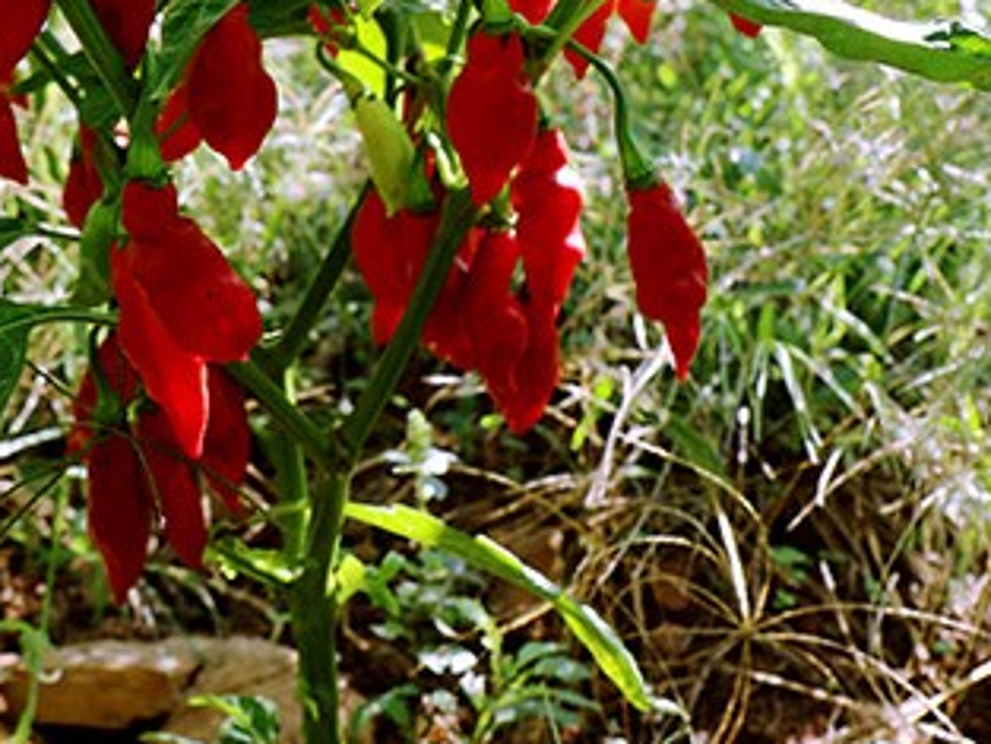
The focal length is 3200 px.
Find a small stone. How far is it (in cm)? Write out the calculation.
Pixel: (112, 682)
Endpoints: (36, 698), (191, 666)
Size in the image = sqrt((191 - 36)^2 + (698 - 666)^2) = 158 px
Physical size ≈ 5.4 cm
Depth = focal length * physical size / size in the image = 3200 * 5.4 / 158 = 109.4 cm
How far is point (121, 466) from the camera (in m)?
0.802
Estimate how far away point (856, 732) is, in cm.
105.6
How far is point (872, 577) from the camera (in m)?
1.136
